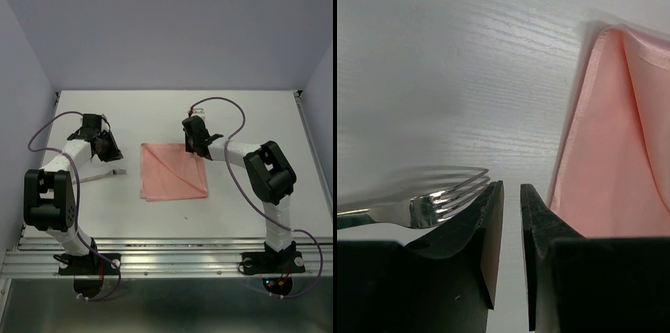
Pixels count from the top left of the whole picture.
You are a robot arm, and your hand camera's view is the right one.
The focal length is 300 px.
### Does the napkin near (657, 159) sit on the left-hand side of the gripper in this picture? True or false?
False

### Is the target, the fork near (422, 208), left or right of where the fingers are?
Left

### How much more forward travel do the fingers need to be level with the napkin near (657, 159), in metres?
0.091 metres

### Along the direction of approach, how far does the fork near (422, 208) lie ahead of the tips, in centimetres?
1.3 centimetres

